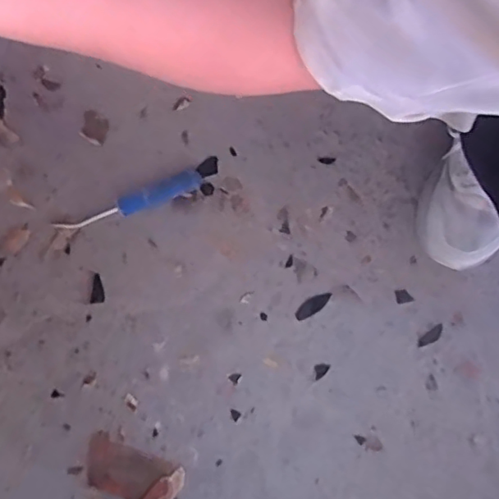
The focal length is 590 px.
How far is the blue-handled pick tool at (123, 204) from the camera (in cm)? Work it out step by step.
Opposite edges: (66, 229), (200, 175)
Actual size across the line of sight ≈ 17.1 cm
Size in the image = √((200 - 66)² + (229 - 175)²) = 144 px
Distance from the camera = focal length × actual size / size in the image = 590 × 17.1 / 144 = 70.1 cm
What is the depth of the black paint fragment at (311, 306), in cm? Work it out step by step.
Opposite edges: (295, 317), (331, 293)
Actual size across the line of sight ≈ 5.0 cm
Size in the image = √((331 - 295)² + (317 - 293)²) = 43 px
Distance from the camera = focal length × actual size / size in the image = 590 × 5.0 / 43 = 68.6 cm
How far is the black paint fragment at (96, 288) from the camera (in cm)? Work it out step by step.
Opposite edges: (98, 273), (93, 303)
Actual size across the line of sight ≈ 3.7 cm
Size in the image = √((98 - 93)² + (303 - 273)²) = 30 px
Distance from the camera = focal length × actual size / size in the image = 590 × 3.7 / 30 = 72.8 cm
